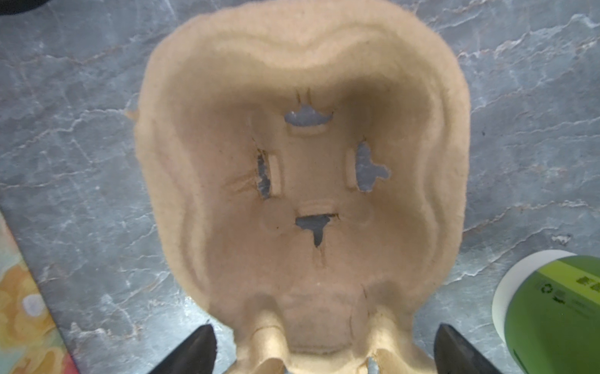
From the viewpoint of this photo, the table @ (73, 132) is 13.4 centimeters away.
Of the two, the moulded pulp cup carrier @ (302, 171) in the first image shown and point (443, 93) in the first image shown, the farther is the moulded pulp cup carrier @ (302, 171) in the first image shown.
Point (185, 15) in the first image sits 12.2 centimeters from the camera.
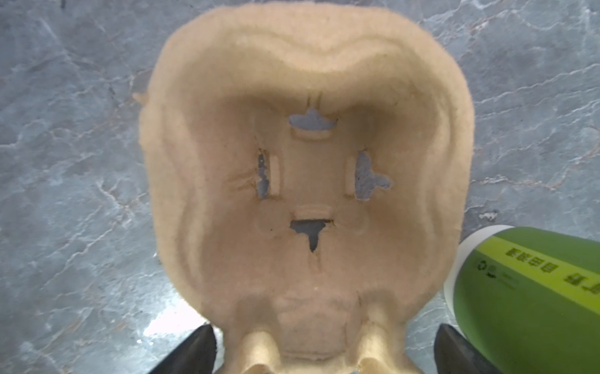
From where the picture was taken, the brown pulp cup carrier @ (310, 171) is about 12.1 centimeters away.
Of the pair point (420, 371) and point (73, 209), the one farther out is point (73, 209).
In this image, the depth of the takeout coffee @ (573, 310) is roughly 6.6 centimeters.
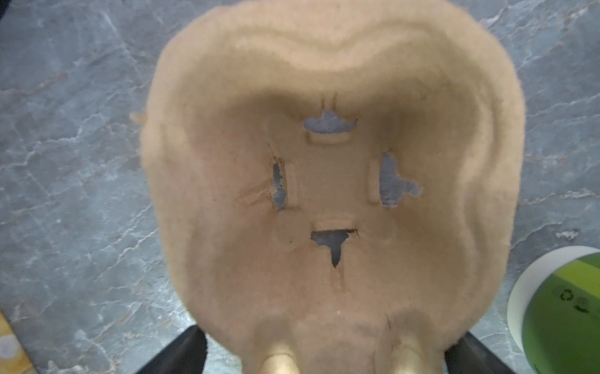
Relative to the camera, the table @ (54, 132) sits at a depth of 12.7 centimeters.
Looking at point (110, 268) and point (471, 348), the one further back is point (110, 268).
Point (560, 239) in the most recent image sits 11.0 centimeters from the camera.
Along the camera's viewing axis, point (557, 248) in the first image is 12.5 centimeters out.
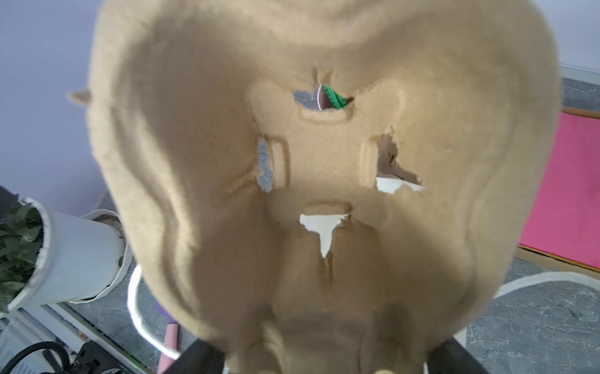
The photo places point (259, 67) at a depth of 6.4 centimeters.
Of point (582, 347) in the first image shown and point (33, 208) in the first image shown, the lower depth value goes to point (582, 347) in the first image shown.
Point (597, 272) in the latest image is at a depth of 27.9 centimeters.
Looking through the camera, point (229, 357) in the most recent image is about 8.4 centimeters away.
